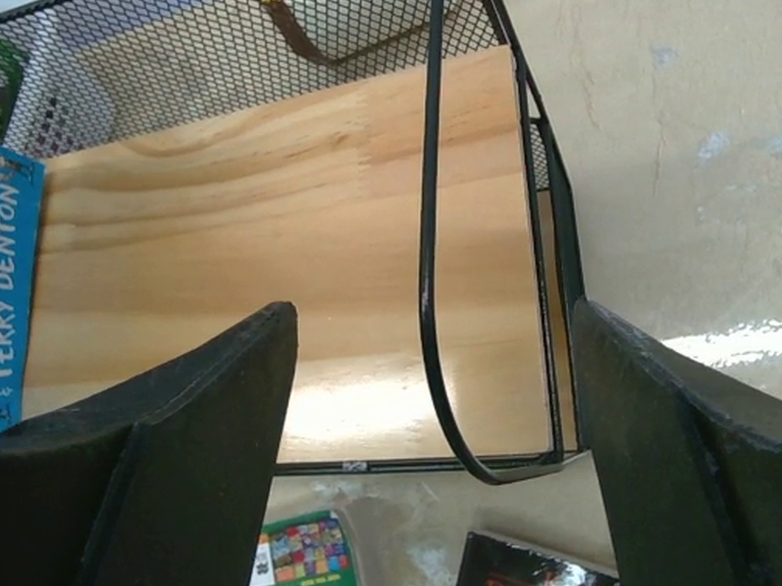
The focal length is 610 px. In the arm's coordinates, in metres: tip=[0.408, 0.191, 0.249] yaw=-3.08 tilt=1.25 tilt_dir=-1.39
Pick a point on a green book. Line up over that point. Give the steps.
Green book: pixel (306, 565)
Spot straight below the gripper: (497, 354)
Error right in the image ≈ -0.156 m
Error up in the image ≈ -0.089 m
Image right, in the arm's axes = (cos(yaw), sin(yaw)) = (cos(-3.08), sin(-3.08)) = (-0.998, -0.062)
Image up, in the arm's axes = (-sin(yaw), cos(yaw)) = (0.062, -0.998)
Move = error right × image right + error up × image up = -0.156 × (-0.998, -0.062) + (-0.089) × (0.062, -0.998) = (0.150, 0.098) m
Target = tip + move = (0.408, 0.191) + (0.150, 0.098) = (0.558, 0.289) m
Length of the move = √(0.150² + 0.098²) = 0.179 m
Already lined up (within 0.02 m)? 0.179 ≥ 0.02, so no
